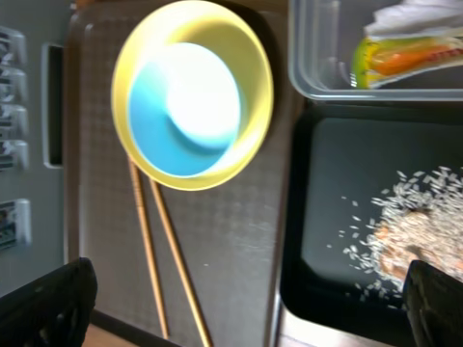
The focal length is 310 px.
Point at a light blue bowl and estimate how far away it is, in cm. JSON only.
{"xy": [183, 111], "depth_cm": 33.5}
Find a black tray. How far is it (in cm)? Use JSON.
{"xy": [359, 143], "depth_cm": 27.3}
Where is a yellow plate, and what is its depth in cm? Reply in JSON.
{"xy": [201, 23], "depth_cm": 30.9}
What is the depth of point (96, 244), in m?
0.41
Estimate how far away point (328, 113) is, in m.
0.28
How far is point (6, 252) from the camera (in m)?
0.36
